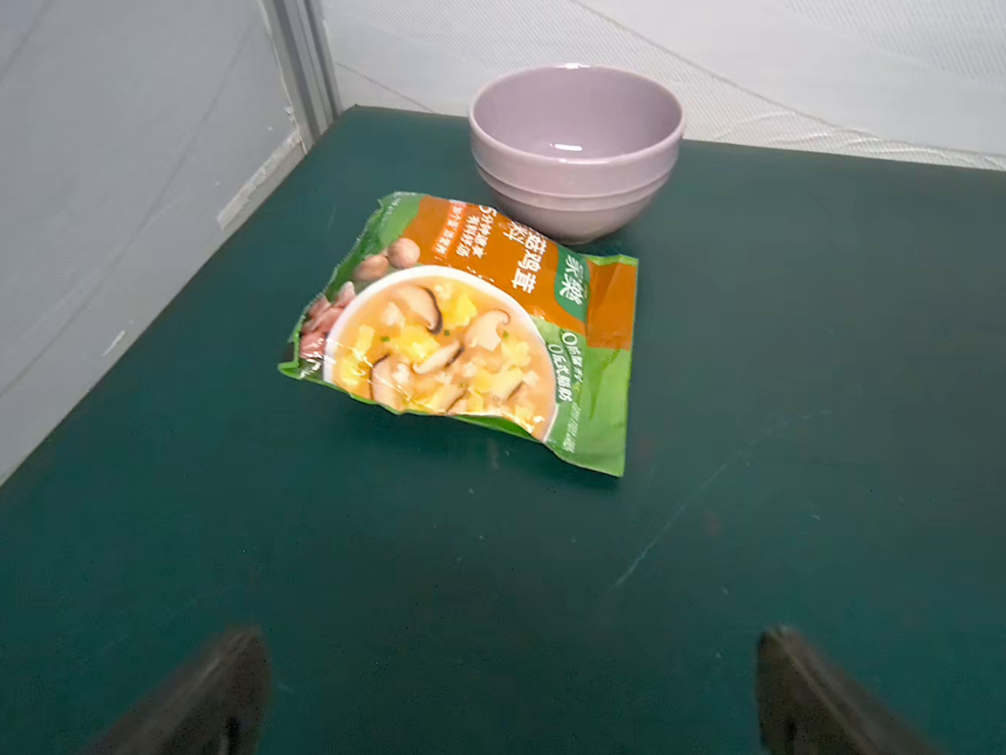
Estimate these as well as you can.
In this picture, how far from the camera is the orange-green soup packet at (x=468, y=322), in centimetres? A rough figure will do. The camera is 24 centimetres from the orange-green soup packet at (x=468, y=322).
